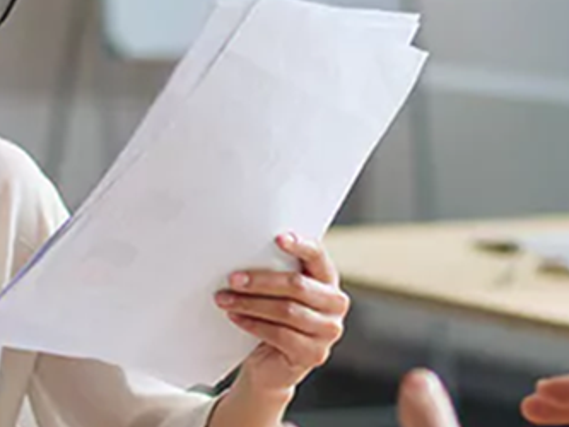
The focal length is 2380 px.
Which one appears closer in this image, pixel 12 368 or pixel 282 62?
pixel 282 62

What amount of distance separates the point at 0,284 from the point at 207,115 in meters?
0.49

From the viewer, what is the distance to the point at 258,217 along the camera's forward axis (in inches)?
63.2

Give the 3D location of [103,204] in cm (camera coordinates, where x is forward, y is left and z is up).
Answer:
(152, 12, 1)

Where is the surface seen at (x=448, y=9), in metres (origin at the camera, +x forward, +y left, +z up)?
(6.14, -0.42, 0.52)

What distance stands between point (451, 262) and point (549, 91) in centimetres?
269

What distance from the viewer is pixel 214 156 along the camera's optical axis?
1541mm

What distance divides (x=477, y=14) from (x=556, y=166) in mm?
473

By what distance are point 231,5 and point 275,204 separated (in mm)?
160

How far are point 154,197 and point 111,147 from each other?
4364 millimetres

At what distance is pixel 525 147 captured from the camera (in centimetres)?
594

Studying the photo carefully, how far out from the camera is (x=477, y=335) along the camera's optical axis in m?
6.06

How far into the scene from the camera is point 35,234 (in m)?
1.99

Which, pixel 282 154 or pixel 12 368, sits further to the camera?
pixel 12 368

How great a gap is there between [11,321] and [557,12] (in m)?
4.41

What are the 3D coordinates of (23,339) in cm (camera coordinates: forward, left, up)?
(162, 18, -9)

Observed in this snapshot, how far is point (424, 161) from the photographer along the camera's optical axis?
236 inches

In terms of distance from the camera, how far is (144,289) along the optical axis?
63.4 inches

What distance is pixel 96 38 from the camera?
19.2 feet

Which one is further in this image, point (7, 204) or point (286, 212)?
point (7, 204)

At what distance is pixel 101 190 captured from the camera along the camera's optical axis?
1.50 metres
